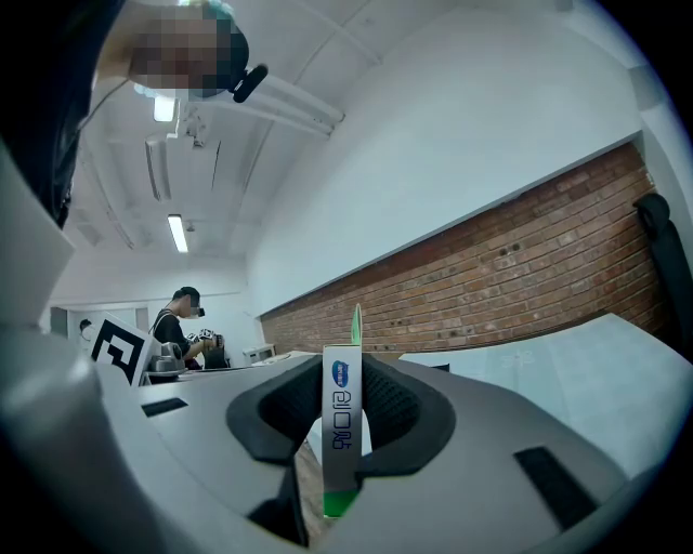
Q1. Calculate the distance from the point at (393, 175) to the point at (301, 340).
a. 3.99 meters b. 1.07 meters c. 2.07 meters d. 7.70 meters
A1. c.

Q2. farther from camera: the point at (323, 245) or the point at (301, 340)?
a. the point at (301, 340) b. the point at (323, 245)
A2. a.

Q3. camera to the point at (289, 278) longer than camera to the point at (393, 175)?
a. No b. Yes
A3. b.

Q4. Estimate how far from the lens the point at (480, 222) is.
a. 2.63 meters b. 1.68 meters c. 1.07 meters d. 0.69 meters
A4. d.

Q5. For this image, determine the depth of the point at (249, 269).
a. 5.33 meters b. 2.07 meters c. 3.32 meters d. 8.56 meters
A5. c.

Q6. Is distance camera to the point at (220, 242) smaller than 1.8 meters?
a. Yes b. No
A6. b.

Q7. Measure the point at (220, 242) to the point at (480, 222), straight line.
a. 2.22 meters b. 7.54 meters c. 4.09 meters d. 13.90 meters
A7. c.

